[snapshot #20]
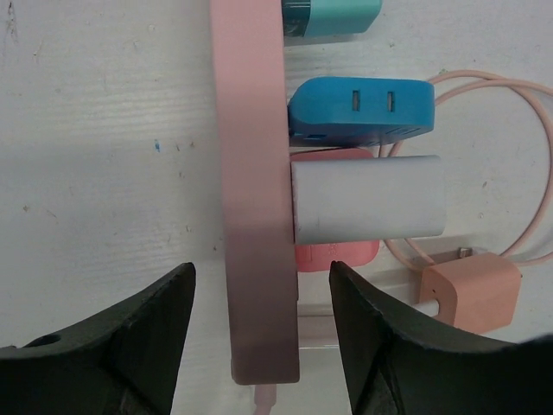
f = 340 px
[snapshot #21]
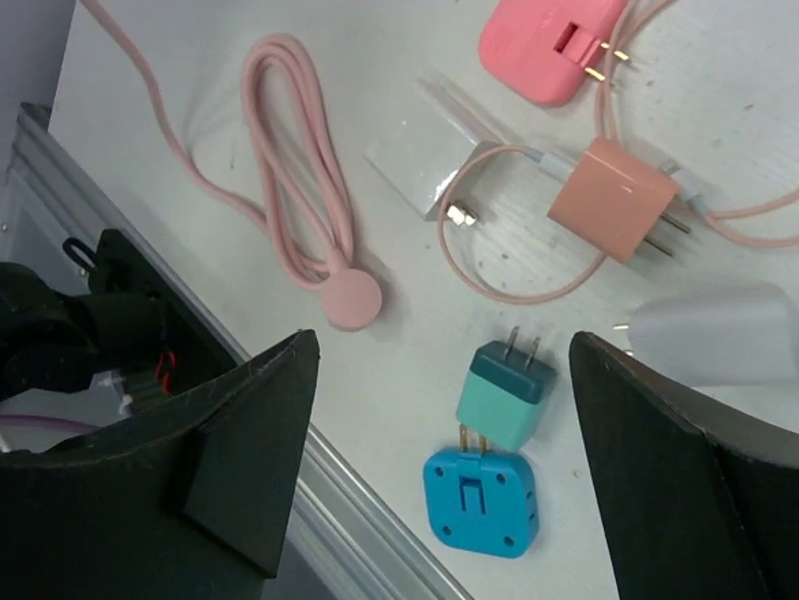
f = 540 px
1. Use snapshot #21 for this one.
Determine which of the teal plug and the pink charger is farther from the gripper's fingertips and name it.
the pink charger
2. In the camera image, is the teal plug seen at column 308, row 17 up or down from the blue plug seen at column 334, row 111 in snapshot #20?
up
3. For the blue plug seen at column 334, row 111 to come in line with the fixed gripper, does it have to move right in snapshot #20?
no
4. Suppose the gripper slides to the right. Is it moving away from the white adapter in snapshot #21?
no
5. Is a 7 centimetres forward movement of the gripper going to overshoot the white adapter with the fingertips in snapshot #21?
yes
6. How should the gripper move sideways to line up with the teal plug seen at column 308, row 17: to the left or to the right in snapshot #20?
right
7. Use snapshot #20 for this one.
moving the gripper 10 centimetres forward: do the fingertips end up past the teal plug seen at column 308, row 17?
yes
